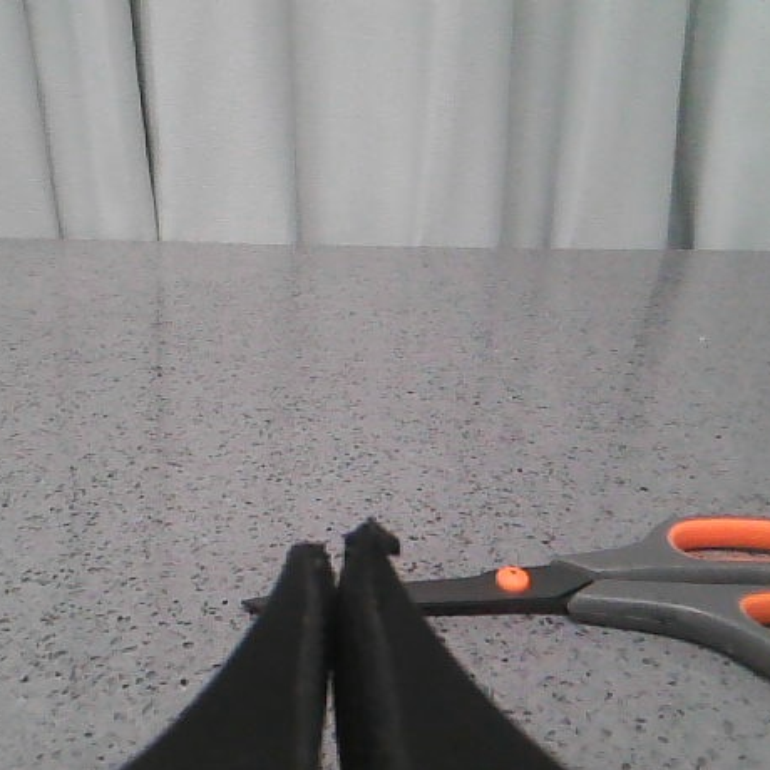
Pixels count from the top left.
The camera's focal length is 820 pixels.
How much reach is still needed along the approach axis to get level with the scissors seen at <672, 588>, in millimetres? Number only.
110
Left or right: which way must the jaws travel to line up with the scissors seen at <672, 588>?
right
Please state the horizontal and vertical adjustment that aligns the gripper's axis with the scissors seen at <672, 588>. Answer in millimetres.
right 101, down 76
